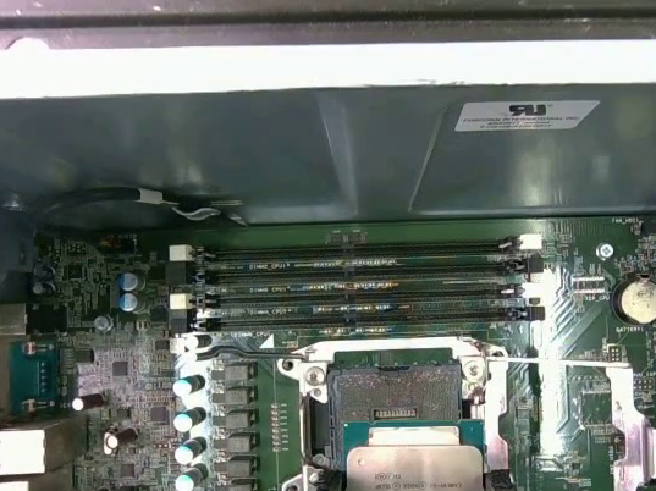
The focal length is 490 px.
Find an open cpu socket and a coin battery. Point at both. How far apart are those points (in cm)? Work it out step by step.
Open cpu socket: at (393, 389), depth ≈ 21.5 cm
Coin battery: at (639, 298), depth ≈ 21.7 cm
Difference in the image plane ≈ 11.7 cm
Depth difference = 21.7 - 21.5 = 0.2 cm
Straight-line distance = sqrt(difference in the image plane^2 + depth difference^2) = sqrt(11.7^2 + 0.2^2) = 11.7 cm
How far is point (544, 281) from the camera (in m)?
0.221
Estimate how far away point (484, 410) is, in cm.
21.1
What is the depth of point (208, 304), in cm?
21.0
